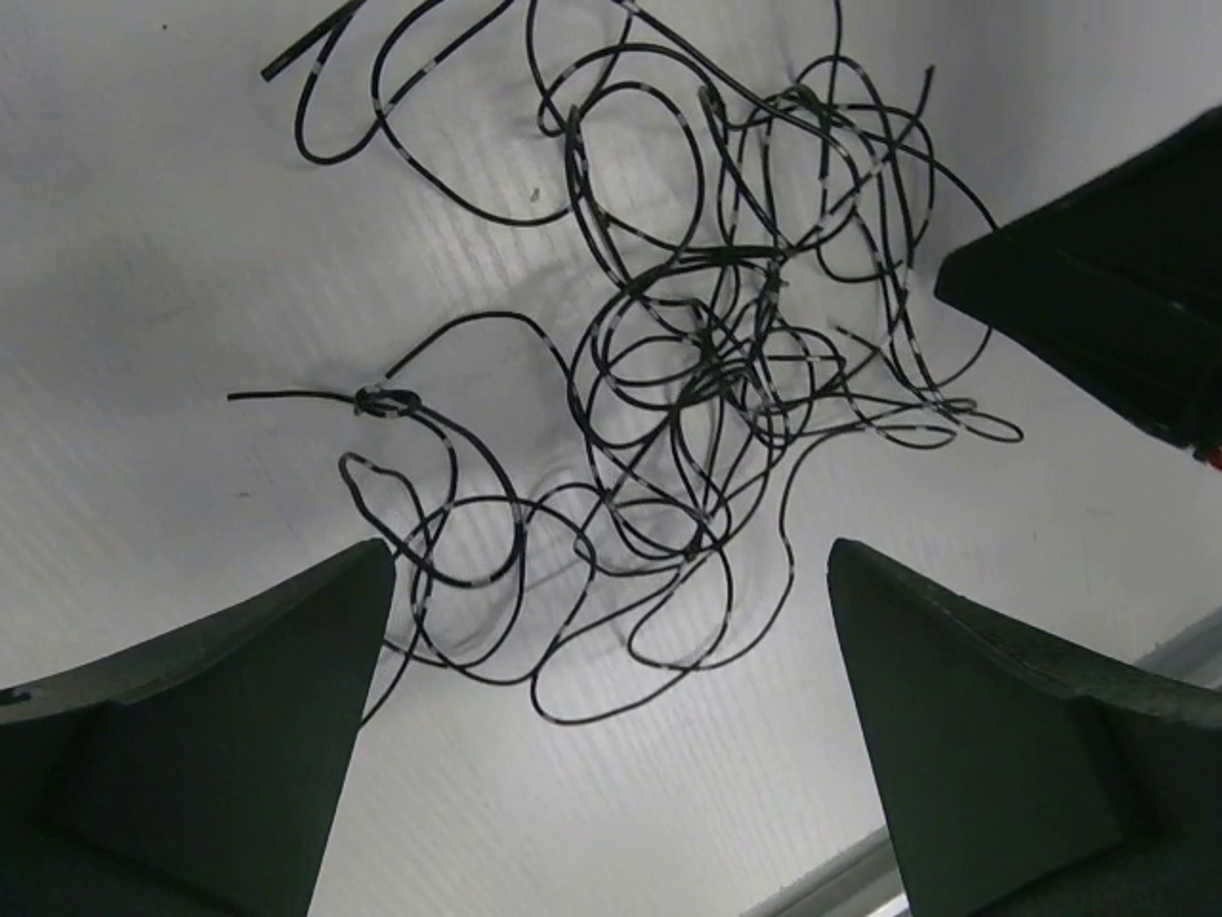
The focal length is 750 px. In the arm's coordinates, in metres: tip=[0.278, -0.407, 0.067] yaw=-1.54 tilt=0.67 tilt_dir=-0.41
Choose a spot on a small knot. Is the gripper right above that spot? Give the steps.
Small knot: pixel (388, 402)
Where the gripper would land: (526, 493)
Error right in the picture ≈ -0.032 m
Error up in the picture ≈ 0.026 m
Picture right, in the arm's axes = (cos(yaw), sin(yaw)) = (cos(-1.54), sin(-1.54)) = (0.031, -1.000)
Picture up, in the arm's axes = (-sin(yaw), cos(yaw)) = (1.000, 0.031)
Move = error right · picture right + error up · picture up = -0.032 · (0.031, -1.000) + 0.026 · (1.000, 0.031) = (0.025, 0.033) m
Goal = tip + move = (0.278, -0.407) + (0.025, 0.033) = (0.303, -0.374) m
Distance to move = √(0.025² + 0.033²) = 0.041 m
Lined up (within 0.02 m)? 0.041 ≥ 0.02, so no
